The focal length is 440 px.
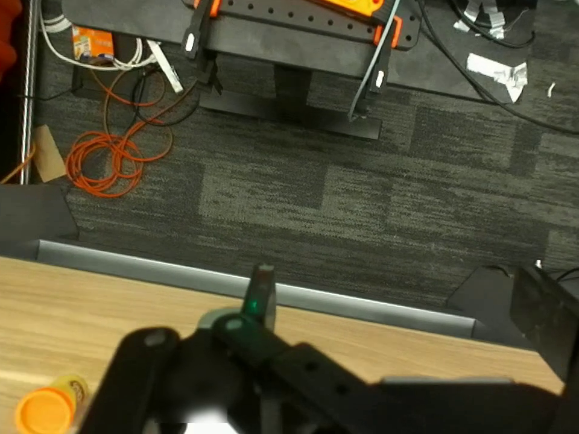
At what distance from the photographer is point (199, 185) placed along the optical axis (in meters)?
1.560

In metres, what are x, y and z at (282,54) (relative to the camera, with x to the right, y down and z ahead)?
(-0.008, -0.207, 0.566)

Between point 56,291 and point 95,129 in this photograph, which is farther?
point 95,129

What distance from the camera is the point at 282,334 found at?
19.33 inches

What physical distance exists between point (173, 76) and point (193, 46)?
0.992m

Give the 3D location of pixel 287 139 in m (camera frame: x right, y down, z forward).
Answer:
(-0.006, -0.269, 1.540)

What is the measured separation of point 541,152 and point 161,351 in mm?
1700

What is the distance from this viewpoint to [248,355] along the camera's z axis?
0.332ft

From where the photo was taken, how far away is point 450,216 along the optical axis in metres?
1.537

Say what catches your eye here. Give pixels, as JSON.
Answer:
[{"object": "coiled orange cable", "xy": [118, 144]}]

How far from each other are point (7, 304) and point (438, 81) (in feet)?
1.868

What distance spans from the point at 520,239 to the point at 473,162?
12.63 inches

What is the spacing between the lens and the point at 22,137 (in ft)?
4.772

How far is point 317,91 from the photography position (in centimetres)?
147.7

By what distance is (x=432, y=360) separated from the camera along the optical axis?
49.2cm

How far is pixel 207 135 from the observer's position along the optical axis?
154.6 centimetres

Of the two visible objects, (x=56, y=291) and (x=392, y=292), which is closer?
(x=56, y=291)

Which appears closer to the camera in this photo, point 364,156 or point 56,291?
point 56,291
